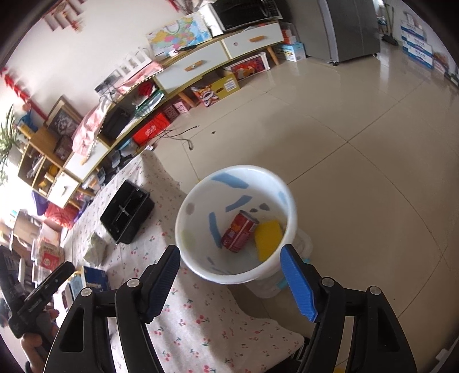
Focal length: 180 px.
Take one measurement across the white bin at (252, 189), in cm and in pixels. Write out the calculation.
True size: about 17.4 cm
Edge pixels: (206, 279), (283, 181)
Size in pixels = sqrt((283 - 206)^2 + (279 - 181)^2) = 125 px
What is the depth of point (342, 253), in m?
0.422
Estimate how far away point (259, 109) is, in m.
0.841
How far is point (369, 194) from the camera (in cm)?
45.1
